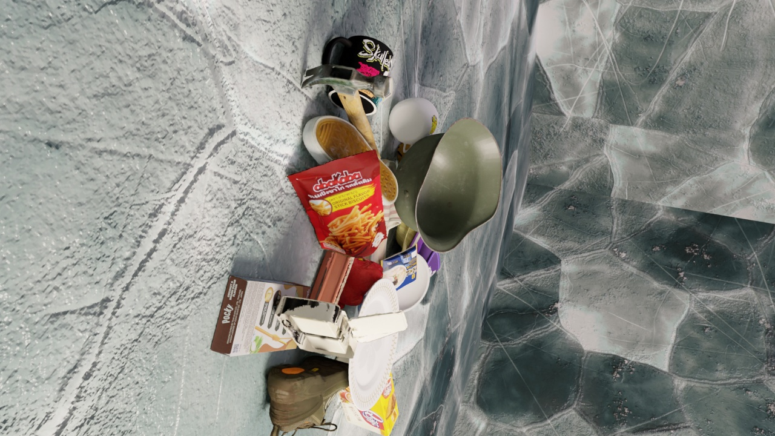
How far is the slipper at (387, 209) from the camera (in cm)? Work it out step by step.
Opposite edges: (388, 160), (373, 261)
True size across the line of sight ≈ 21.8 cm
Apparent size = √((388 − 373)² + (261 − 160)²) = 102 px
Focal length ≈ 560 px
Distance from the camera = focal length × true size / apparent size = 560 × 21.8 / 102 = 119.7 cm
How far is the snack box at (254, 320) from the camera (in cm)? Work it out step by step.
Opposite edges: (266, 281), (249, 354)
True size across the line of sight ≈ 11.1 cm
Apparent size = √((266 − 249)² + (354 − 281)²) = 75 px
Distance from the camera = focal length × true size / apparent size = 560 × 11.1 / 75 = 82.9 cm
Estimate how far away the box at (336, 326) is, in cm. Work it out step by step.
Opposite edges: (275, 310), (405, 329)
True size across the line of sight ≈ 19.6 cm
Apparent size = √((405 − 275)² + (329 − 310)²) = 131 px
Distance from the camera = focal length × true size / apparent size = 560 × 19.6 / 131 = 83.8 cm
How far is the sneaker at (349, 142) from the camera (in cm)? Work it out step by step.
Opposite edges: (303, 127), (397, 184)
True size across the line of sight ≈ 18.2 cm
Apparent size = √((397 − 303)² + (184 − 127)²) = 110 px
Distance from the camera = focal length × true size / apparent size = 560 × 18.2 / 110 = 92.7 cm
